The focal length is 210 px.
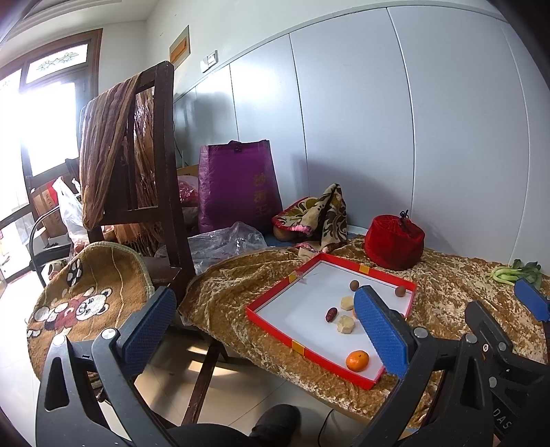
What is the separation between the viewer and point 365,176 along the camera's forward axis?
1.937ft

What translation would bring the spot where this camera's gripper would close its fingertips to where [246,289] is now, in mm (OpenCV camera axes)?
(-40, 106, 323)

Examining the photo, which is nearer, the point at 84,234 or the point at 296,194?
the point at 84,234

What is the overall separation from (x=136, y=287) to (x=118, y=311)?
2.70 inches

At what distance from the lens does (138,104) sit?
1.312 feet

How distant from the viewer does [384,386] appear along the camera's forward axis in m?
0.20

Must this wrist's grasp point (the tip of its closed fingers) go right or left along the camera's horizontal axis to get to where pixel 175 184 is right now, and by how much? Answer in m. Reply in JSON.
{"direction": "left", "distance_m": 0.190}

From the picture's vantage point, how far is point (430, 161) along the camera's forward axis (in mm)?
423

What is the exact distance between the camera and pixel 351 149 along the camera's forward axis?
0.59 m

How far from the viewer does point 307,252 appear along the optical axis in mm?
544

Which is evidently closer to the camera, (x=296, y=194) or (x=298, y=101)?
(x=298, y=101)

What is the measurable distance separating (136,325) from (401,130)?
0.65m

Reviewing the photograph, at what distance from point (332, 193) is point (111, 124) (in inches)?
24.68

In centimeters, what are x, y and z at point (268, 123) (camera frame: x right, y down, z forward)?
(1.4, -41.3, 78.9)

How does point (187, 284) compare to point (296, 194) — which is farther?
point (296, 194)

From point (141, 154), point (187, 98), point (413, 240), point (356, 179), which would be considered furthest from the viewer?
point (187, 98)

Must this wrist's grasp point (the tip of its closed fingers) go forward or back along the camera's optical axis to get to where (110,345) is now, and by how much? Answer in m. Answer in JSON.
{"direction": "back", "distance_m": 0.074}

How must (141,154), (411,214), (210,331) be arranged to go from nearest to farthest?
(210,331) < (141,154) < (411,214)

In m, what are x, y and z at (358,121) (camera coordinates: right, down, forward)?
(0.282, -0.313, 0.536)

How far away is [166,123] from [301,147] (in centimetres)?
49.3

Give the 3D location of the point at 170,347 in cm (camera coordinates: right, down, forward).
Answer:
(-41.8, 54.0, 75.6)

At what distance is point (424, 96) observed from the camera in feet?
1.18

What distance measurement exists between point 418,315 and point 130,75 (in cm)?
276.2

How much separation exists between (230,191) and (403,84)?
0.59m

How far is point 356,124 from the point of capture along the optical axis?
21.48 inches

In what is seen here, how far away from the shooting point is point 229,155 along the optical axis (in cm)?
52.9

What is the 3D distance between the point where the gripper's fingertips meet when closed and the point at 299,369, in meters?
0.23
